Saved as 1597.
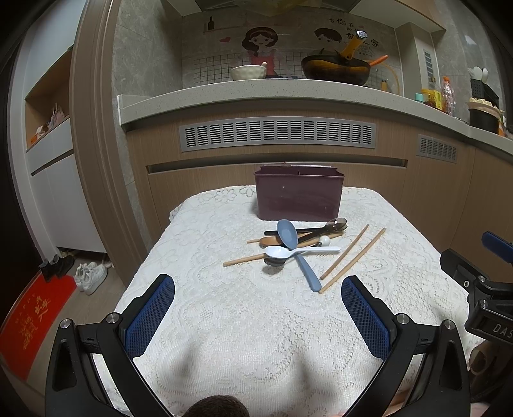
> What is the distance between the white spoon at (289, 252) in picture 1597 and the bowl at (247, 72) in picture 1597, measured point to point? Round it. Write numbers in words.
Fifty-three centimetres
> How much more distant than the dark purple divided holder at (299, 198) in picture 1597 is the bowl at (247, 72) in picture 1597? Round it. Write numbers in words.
Eight centimetres
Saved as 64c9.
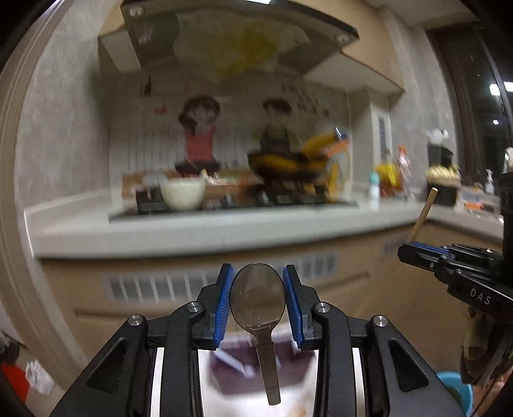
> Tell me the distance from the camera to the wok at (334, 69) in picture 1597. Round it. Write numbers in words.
Fifty-four centimetres
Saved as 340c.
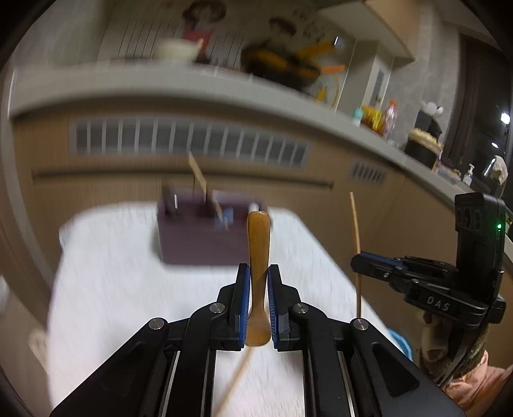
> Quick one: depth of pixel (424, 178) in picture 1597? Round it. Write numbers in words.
Fifty-four centimetres
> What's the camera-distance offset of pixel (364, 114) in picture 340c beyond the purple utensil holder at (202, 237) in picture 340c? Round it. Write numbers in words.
Fifty-two centimetres
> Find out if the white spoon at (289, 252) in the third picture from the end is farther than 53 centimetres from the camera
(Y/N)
N
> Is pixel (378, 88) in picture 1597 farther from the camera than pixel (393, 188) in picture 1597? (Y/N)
Y
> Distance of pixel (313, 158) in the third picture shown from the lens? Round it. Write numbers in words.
Fifty-two centimetres
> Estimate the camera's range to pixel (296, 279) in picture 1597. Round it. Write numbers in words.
Twenty-eight centimetres
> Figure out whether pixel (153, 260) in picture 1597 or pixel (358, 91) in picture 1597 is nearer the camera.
Pixel (153, 260) in picture 1597
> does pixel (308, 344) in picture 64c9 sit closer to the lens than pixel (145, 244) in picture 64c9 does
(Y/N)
Y
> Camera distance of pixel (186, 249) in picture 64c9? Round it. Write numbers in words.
Thirty-four centimetres
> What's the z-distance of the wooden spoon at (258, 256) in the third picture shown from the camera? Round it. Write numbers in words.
Eleven centimetres
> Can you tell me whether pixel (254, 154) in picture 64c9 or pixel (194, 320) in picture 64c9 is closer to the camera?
Pixel (194, 320) in picture 64c9
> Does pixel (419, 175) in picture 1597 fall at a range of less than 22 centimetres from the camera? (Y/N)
N
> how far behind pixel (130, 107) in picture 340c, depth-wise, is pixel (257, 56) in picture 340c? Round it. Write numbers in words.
Nineteen centimetres
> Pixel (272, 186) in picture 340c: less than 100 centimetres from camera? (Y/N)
Y
